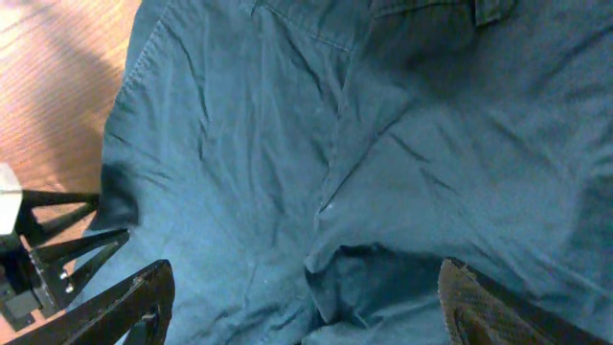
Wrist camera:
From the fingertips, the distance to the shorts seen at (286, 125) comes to 17.1 cm.
